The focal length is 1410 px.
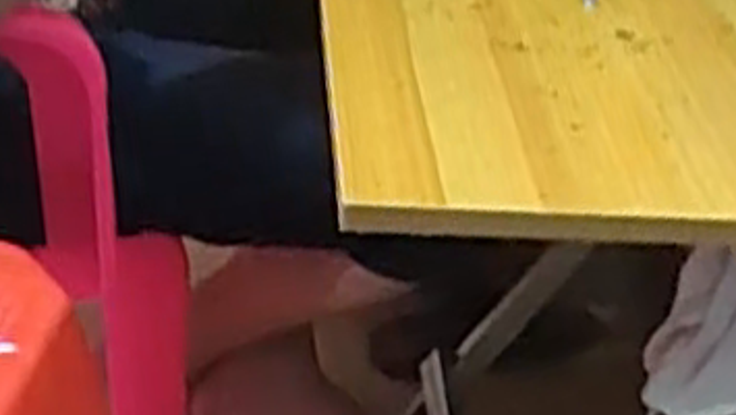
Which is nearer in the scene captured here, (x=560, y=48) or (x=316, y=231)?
(x=560, y=48)

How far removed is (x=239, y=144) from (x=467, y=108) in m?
0.212

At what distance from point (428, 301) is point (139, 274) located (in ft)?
1.331

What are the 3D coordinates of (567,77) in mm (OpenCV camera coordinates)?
(110, -72, 778)

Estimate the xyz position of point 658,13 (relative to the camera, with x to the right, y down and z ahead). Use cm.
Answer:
(17.6, -11.7, 85.0)

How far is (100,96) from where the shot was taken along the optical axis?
84.0 centimetres

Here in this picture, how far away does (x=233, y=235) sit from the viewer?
3.183ft

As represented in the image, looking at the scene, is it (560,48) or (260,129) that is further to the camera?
(260,129)

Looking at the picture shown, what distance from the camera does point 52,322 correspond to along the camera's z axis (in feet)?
2.010

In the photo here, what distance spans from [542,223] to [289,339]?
497 millimetres

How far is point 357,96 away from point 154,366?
0.374m

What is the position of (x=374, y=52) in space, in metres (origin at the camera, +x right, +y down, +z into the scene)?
(0.004, -0.089, 0.810)

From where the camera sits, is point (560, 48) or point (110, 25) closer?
point (560, 48)

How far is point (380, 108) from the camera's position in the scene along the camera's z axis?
781 mm

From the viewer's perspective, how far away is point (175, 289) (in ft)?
3.341

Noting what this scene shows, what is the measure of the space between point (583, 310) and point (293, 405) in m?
0.427

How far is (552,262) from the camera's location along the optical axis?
120.5 cm

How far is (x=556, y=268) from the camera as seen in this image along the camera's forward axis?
3.968ft

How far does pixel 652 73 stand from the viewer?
0.797 m

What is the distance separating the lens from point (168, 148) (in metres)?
0.916

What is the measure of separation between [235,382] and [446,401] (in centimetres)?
22.5
